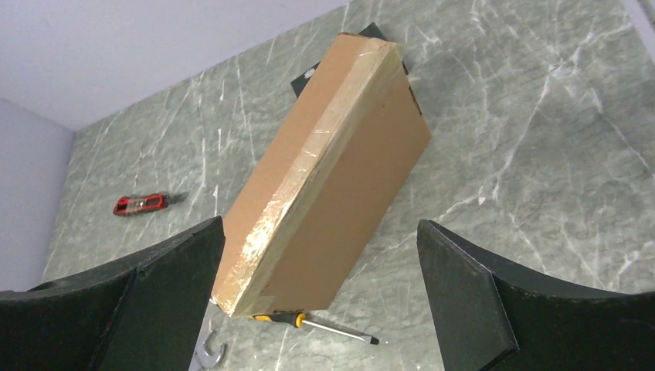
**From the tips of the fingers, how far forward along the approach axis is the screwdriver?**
That'd be 5.7 centimetres.

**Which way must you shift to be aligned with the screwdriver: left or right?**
Left, I think.

